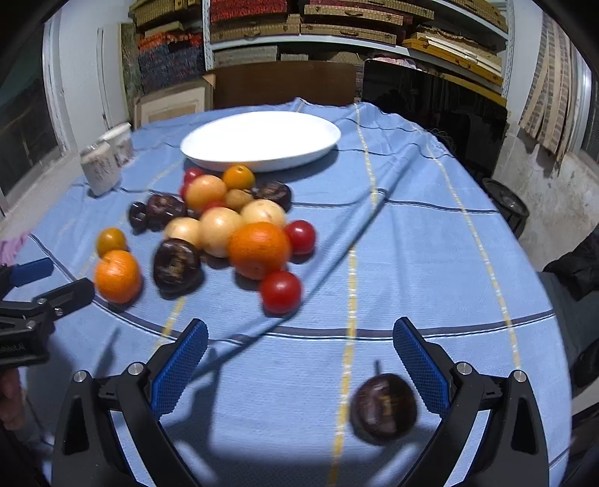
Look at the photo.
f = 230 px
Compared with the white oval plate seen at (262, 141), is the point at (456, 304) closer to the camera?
Yep.
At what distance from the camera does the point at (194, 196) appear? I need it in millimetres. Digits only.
211
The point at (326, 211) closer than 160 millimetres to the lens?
Nope.
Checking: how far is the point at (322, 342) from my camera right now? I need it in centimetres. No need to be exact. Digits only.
15
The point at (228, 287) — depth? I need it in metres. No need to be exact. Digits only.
0.18
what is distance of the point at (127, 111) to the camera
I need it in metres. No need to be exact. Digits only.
1.04
